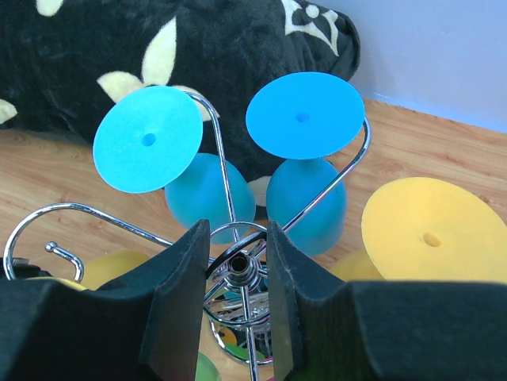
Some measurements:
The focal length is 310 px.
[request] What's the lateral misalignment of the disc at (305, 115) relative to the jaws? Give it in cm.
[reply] 4.1 right
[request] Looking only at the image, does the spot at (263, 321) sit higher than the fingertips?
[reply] no
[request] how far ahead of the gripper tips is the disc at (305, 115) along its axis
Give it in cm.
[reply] 8.4
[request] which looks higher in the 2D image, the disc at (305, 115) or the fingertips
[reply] the disc at (305, 115)
